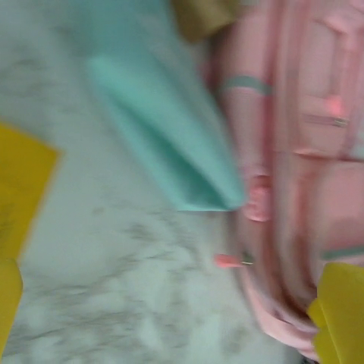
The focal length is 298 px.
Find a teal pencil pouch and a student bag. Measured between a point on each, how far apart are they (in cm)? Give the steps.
Teal pencil pouch: pixel (165, 136), depth: about 22.4 cm
Student bag: pixel (317, 151), depth: about 30.8 cm
Gap across the image: about 15.9 cm
Depth gap = 30.8 - 22.4 = 8.4 cm
Distance = sqrt(gap across the image^2 + depth gap^2) = sqrt(15.9^2 + 8.4^2) = 18.0 cm
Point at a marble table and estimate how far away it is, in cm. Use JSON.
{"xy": [135, 250], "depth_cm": 25.5}
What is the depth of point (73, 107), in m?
0.228
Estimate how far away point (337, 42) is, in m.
0.336
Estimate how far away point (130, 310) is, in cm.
24.7
